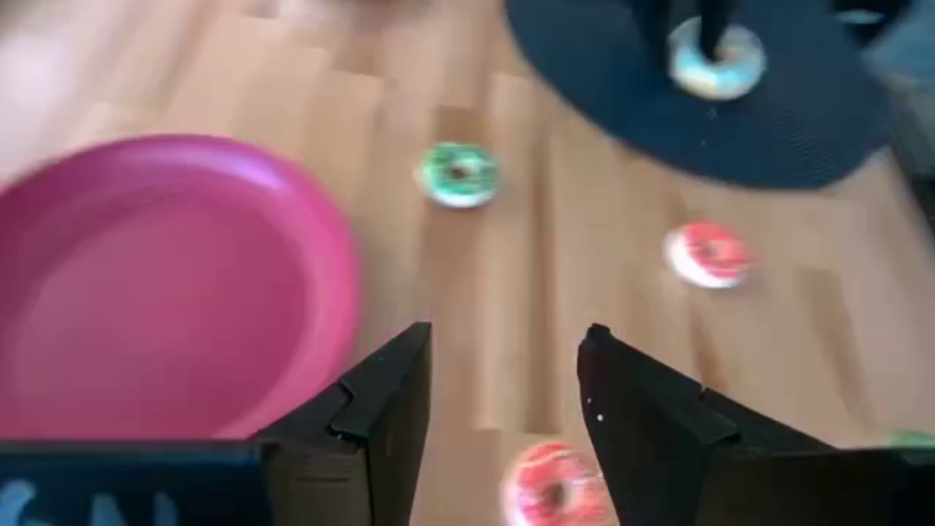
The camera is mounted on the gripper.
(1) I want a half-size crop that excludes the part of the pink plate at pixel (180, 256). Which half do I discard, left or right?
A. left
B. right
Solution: A
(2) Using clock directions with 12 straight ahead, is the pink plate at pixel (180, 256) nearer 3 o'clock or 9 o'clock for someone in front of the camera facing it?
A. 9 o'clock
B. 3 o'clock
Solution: B
